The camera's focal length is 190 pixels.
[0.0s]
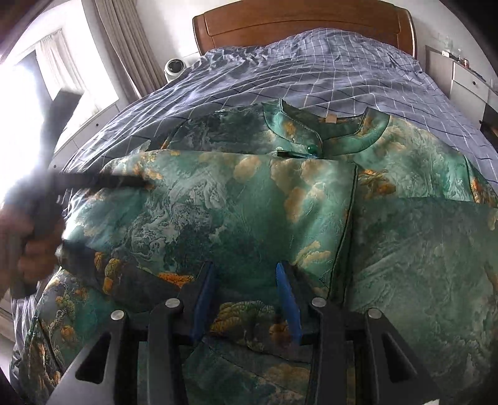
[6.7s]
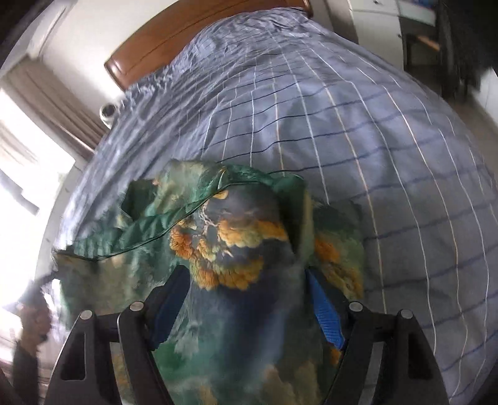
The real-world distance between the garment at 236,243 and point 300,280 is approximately 0.04m.
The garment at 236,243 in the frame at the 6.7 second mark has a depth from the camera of 0.11m.
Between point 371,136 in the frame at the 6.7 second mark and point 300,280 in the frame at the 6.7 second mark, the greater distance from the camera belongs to point 371,136 in the frame at the 6.7 second mark.
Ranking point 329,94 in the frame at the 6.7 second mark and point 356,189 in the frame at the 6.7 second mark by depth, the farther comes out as point 329,94 in the frame at the 6.7 second mark.
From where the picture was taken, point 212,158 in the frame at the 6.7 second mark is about 0.32m away.
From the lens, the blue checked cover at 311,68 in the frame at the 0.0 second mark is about 0.57m away.
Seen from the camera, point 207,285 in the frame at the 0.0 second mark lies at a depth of 0.09m.
